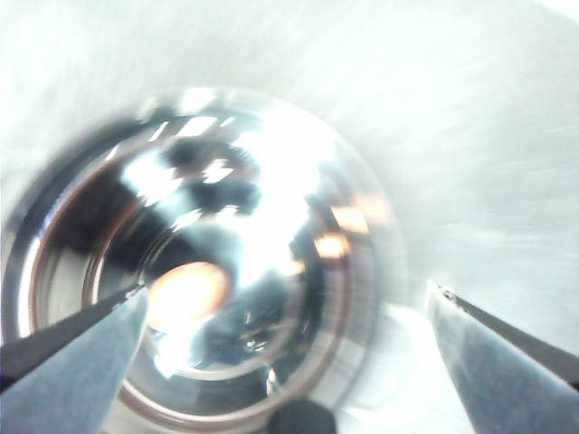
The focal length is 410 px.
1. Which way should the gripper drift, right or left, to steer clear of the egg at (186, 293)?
right
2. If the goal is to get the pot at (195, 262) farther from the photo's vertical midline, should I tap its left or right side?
right
